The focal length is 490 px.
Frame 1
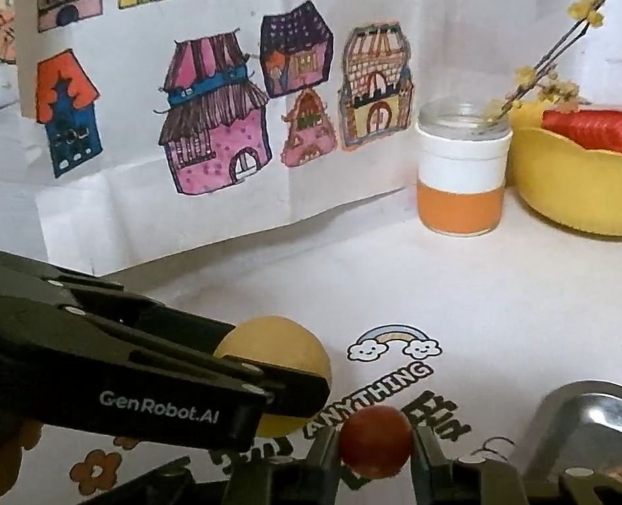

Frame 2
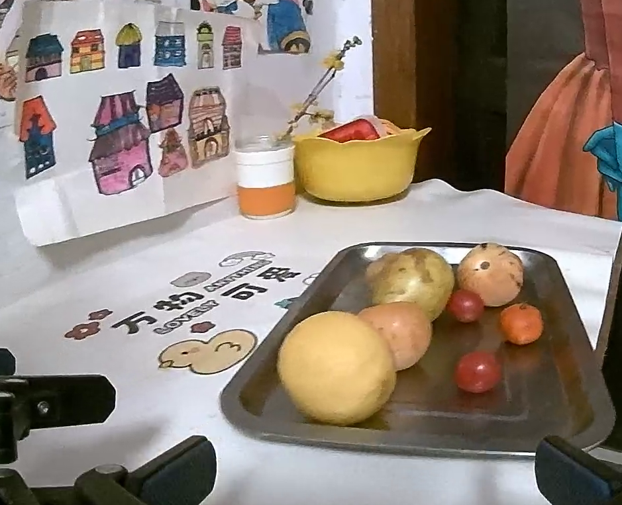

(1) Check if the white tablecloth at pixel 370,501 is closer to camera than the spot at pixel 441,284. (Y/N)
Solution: Y.
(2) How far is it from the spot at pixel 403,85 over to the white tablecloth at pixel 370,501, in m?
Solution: 0.737
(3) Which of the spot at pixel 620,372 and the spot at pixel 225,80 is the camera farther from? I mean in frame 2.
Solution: spot at pixel 620,372
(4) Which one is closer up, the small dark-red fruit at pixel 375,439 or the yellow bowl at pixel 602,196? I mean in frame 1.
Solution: small dark-red fruit
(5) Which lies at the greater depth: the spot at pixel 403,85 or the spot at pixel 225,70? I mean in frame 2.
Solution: spot at pixel 403,85
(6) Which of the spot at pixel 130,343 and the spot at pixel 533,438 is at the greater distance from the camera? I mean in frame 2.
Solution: spot at pixel 130,343
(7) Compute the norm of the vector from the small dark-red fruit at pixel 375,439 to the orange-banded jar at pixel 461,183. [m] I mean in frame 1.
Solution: 0.312
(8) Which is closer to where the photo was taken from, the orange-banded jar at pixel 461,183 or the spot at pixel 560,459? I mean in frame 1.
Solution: spot at pixel 560,459
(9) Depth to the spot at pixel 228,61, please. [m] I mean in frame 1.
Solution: 0.321
